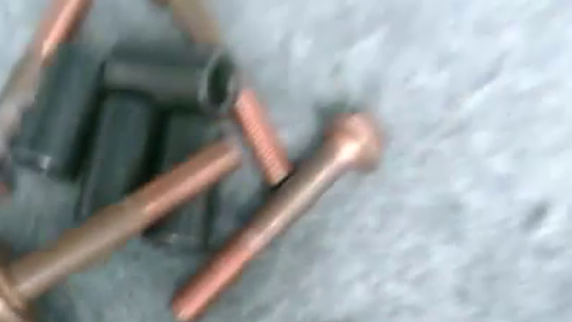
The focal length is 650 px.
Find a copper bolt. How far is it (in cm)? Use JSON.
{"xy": [353, 143], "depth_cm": 17.8}
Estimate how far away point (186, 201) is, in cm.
17.0
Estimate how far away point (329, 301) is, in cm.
17.8
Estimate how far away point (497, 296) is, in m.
0.179
